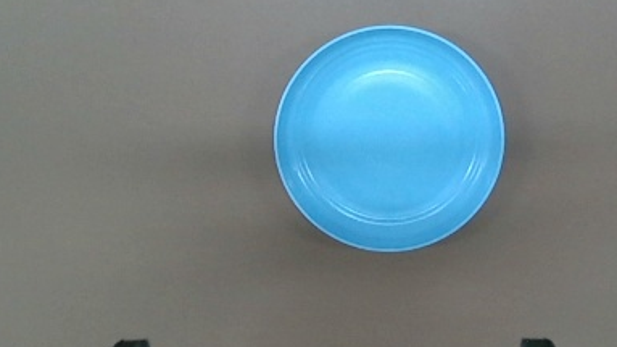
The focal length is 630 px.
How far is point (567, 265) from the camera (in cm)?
57.9
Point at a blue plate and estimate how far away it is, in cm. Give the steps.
Position in the image: (389, 121)
Edge pixels: (274, 138), (503, 138)
Span in pixels = 503 - 274 = 229 px
Physical span: about 19.7 cm
Distance = focal length * physical span / span in pixels = 630 * 19.7 / 229 = 54.2 cm
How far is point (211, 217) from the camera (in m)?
0.572
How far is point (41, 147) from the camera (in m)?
0.562
